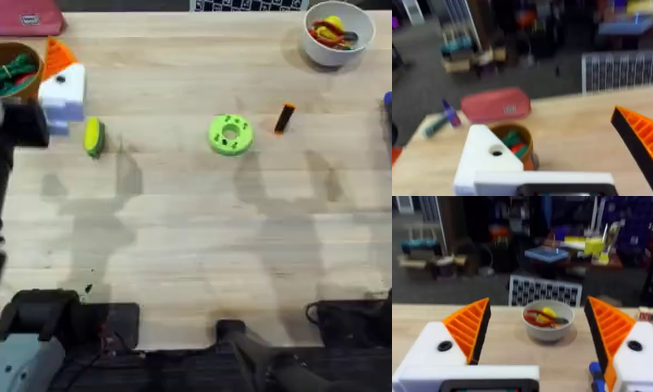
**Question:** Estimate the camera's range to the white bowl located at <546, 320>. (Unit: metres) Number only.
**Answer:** 0.57

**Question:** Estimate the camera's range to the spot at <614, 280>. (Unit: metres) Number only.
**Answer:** 2.93

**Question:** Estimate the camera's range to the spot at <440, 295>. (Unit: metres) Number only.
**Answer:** 2.75

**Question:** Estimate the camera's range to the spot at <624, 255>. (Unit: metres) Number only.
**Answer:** 3.51

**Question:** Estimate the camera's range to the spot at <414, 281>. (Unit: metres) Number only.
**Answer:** 3.16

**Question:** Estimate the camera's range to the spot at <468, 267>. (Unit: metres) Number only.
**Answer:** 3.29

